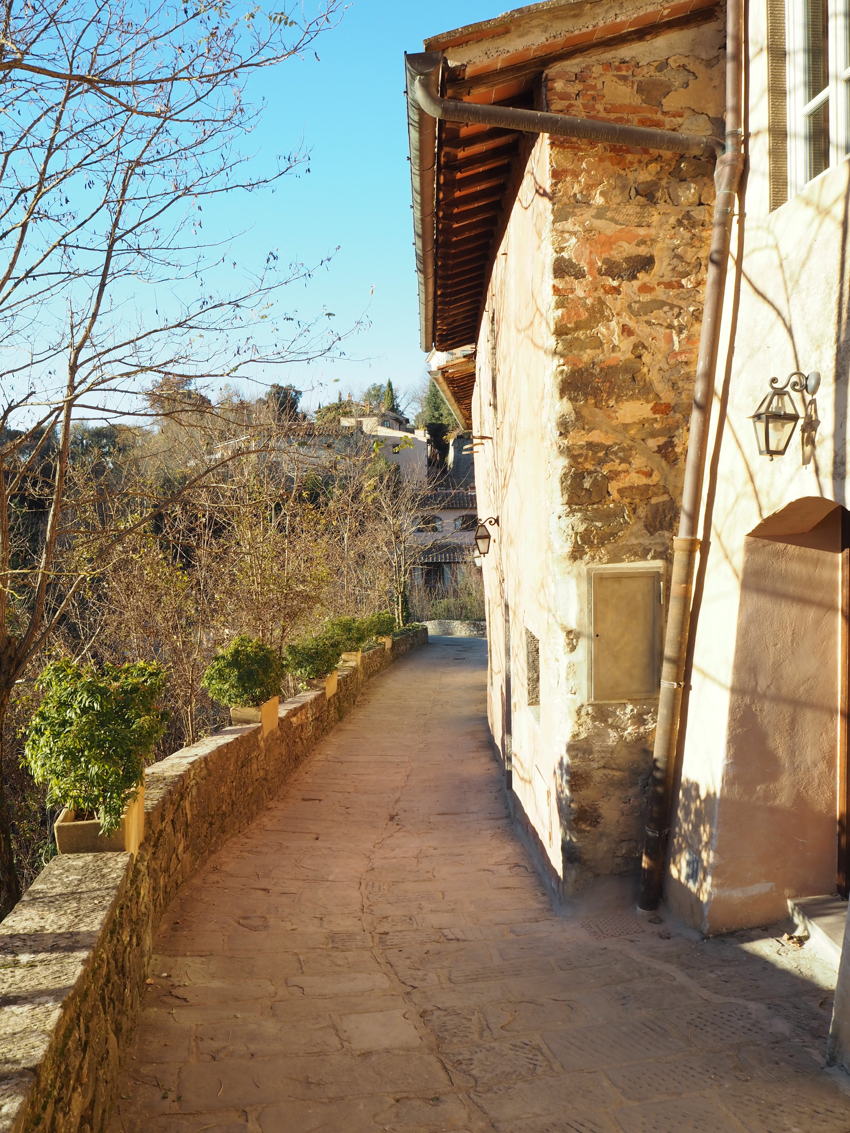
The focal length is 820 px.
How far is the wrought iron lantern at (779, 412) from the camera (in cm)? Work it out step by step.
Edge pixels: (804, 373), (804, 464)
Real size ~ 35.2 cm
Size in the image = 464 - 373 = 91 px
Depth = focal length * real size / size in the image = 820 * 35.2 / 91 = 317.2 cm
